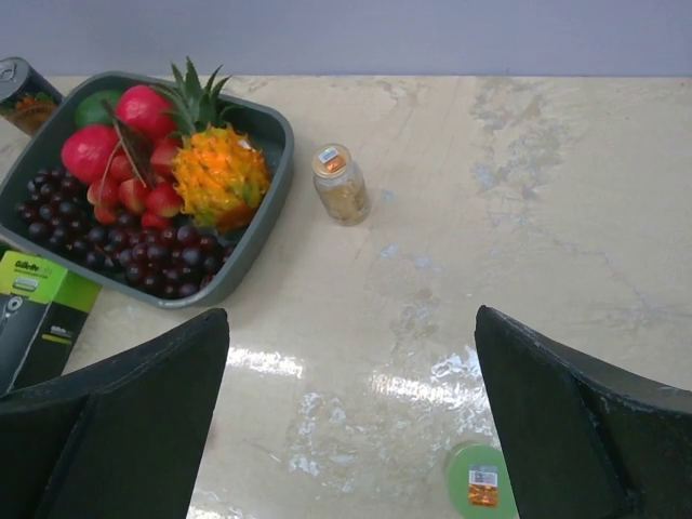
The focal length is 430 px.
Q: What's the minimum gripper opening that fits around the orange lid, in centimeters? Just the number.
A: 3.7
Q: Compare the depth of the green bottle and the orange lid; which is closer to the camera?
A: green bottle
